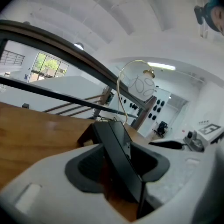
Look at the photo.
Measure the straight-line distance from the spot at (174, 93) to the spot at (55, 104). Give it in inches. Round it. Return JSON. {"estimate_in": 177}
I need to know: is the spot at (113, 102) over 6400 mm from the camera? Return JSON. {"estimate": false}
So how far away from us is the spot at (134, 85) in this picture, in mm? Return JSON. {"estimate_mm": 280}
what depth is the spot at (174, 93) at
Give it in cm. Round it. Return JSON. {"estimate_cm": 231}
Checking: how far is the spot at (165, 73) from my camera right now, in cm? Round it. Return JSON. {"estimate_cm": 261}
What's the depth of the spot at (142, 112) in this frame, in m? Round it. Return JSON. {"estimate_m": 1.17}
